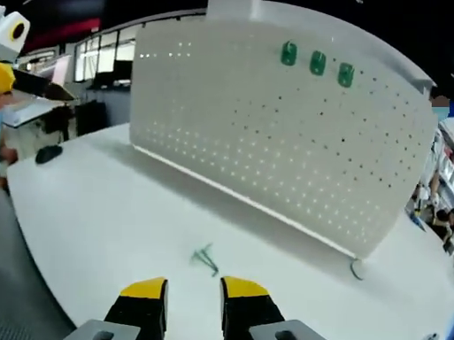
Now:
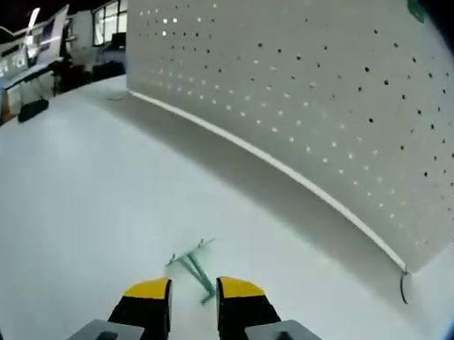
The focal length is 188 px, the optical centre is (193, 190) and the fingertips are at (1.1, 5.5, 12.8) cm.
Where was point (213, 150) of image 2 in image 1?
[207, 195]
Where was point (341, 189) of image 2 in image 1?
[300, 216]
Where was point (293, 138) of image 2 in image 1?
[266, 188]
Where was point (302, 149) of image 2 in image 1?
[272, 194]
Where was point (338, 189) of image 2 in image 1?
[298, 216]
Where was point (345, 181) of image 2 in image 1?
[302, 211]
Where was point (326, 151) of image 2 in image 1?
[288, 194]
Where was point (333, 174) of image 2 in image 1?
[293, 207]
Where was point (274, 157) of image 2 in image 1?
[252, 199]
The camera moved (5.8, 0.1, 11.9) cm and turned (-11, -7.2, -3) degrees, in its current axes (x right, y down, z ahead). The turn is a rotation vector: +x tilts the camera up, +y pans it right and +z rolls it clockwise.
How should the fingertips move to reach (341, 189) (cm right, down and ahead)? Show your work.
Match in image 1: (300, 216)
Lens distortion: too large to triangulate
Depth by eye ~ 18.8 cm
Right of the camera ~ 19.1 cm
Down from the camera ~ -0.1 cm
From the fingertips = (right, down, depth) - fingertips = (19.1, -0.1, 18.8) - (1.1, 5.5, 12.8) = (18.0, -5.6, 6.0) cm
Between the fingers? no
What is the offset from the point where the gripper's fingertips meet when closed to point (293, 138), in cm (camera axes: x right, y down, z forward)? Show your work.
Match in image 1: (266, 188)
Lens distortion: too large to triangulate
Depth by eye ~ 20.8 cm
Right of the camera ~ 12.6 cm
Down from the camera ~ -6.6 cm
From the fingertips = (right, down, depth) - fingertips = (12.6, -6.6, 20.8) - (1.1, 5.5, 12.8) = (11.5, -12.1, 8.0) cm
Between the fingers? no
